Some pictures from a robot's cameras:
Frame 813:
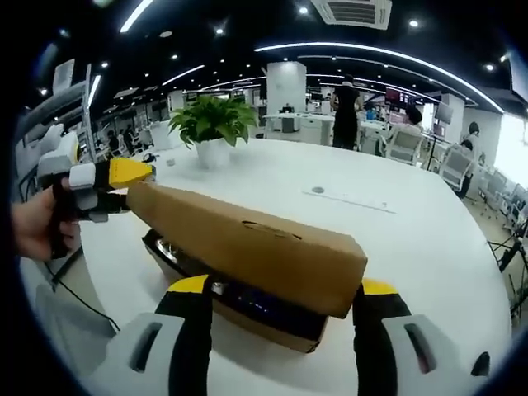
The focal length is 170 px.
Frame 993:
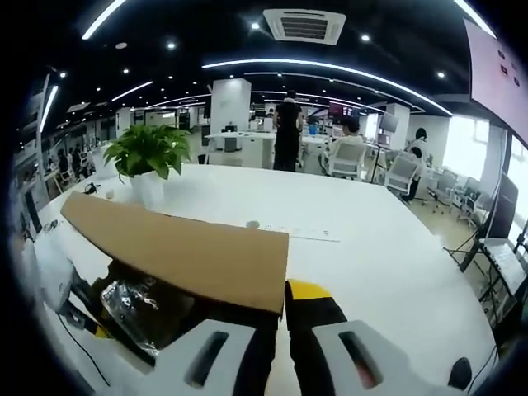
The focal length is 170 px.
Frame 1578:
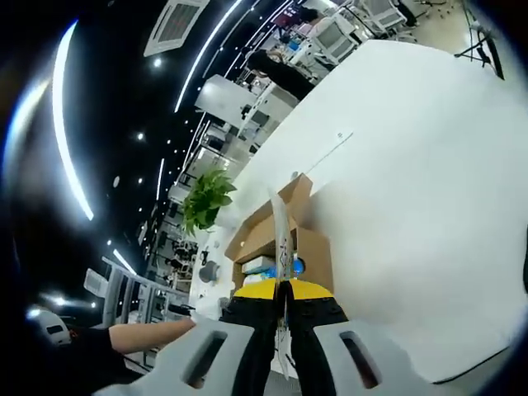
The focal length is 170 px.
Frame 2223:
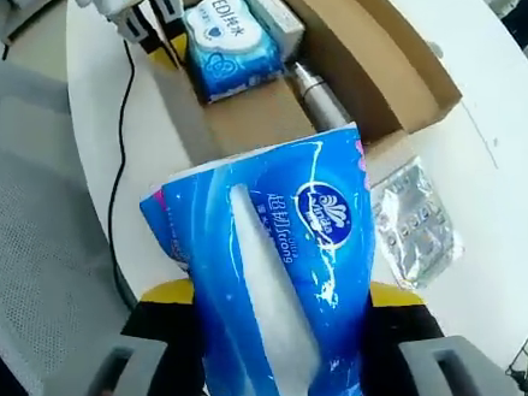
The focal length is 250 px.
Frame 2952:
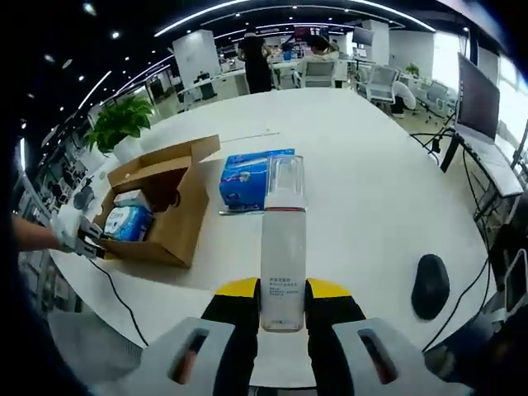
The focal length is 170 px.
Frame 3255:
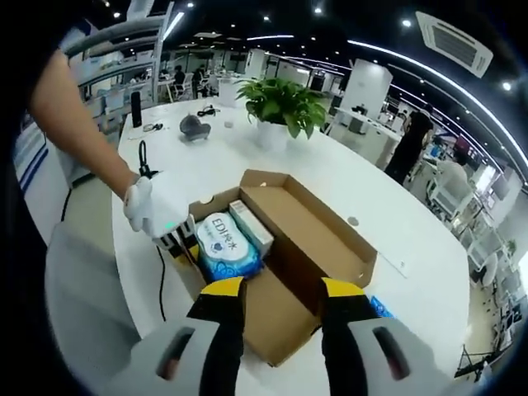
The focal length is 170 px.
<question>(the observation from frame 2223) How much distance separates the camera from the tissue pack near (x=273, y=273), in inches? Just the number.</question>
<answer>3.1</answer>
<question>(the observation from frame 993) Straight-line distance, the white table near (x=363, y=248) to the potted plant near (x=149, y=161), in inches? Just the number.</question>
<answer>27.8</answer>
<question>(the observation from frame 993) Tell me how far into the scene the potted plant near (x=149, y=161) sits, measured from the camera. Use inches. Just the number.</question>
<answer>17.6</answer>
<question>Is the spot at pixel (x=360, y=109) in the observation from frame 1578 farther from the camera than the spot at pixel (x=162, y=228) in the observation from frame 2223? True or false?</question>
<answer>True</answer>
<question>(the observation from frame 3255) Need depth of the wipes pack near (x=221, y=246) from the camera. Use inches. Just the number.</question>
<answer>10.7</answer>
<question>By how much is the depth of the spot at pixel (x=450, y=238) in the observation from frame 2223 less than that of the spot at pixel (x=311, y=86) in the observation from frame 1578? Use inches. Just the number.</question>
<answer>73.4</answer>
